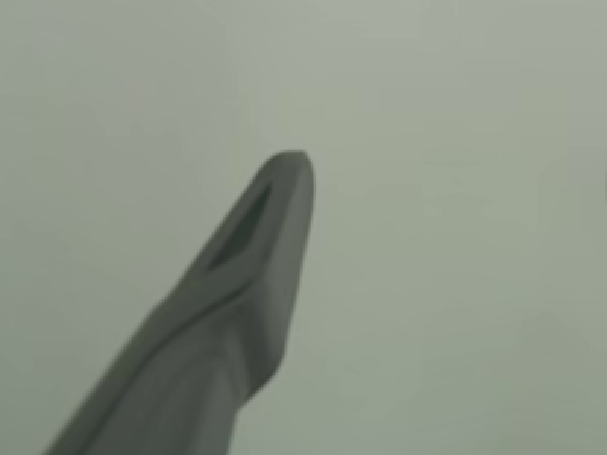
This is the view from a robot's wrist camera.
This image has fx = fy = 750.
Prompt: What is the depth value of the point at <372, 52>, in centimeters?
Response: It's roughly 33.5 cm from the lens.

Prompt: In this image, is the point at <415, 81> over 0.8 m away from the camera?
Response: Nope.

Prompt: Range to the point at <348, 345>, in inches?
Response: About 16.2 in.

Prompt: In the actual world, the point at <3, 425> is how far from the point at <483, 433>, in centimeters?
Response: About 36.7 cm.

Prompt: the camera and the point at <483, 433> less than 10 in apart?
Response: Nope.

